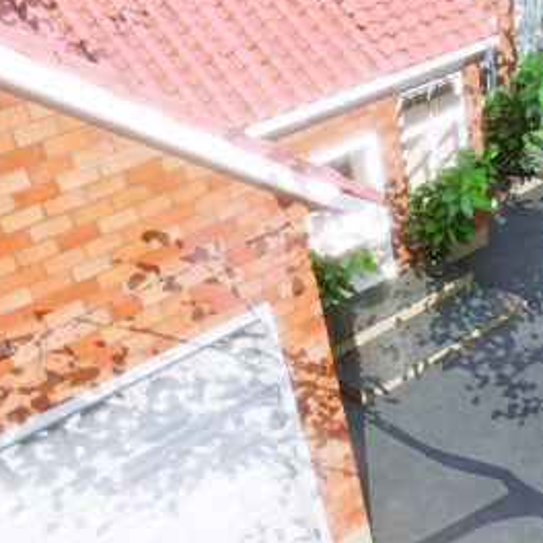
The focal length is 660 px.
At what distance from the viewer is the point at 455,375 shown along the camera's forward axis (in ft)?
27.3

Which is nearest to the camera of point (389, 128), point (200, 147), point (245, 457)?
point (200, 147)

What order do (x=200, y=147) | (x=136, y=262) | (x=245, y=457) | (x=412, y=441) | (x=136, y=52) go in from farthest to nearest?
(x=136, y=52)
(x=412, y=441)
(x=245, y=457)
(x=136, y=262)
(x=200, y=147)

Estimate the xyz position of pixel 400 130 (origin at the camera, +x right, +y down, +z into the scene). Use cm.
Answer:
(188, -196, 1005)

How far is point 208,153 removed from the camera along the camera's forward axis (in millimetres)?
3943

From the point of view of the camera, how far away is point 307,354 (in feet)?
16.5

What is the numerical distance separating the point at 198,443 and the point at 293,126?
5.39m

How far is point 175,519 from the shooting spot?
4.84 m

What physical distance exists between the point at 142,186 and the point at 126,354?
3.49 feet

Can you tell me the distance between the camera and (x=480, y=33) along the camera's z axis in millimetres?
10165

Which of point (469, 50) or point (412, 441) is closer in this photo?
point (412, 441)

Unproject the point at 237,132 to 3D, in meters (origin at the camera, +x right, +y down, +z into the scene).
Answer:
(-0.20, -0.79, 4.14)

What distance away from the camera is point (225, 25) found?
927 cm

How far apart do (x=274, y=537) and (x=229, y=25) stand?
6805mm

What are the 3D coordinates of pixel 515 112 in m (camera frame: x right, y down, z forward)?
(4.38, -2.75, 12.42)

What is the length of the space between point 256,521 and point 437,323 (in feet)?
16.2

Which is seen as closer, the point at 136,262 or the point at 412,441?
the point at 136,262

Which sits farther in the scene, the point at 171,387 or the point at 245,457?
the point at 245,457

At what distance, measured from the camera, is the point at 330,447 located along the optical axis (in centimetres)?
538

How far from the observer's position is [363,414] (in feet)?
26.3

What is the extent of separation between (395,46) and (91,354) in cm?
710

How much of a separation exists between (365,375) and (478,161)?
357cm

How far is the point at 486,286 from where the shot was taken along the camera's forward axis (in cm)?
997
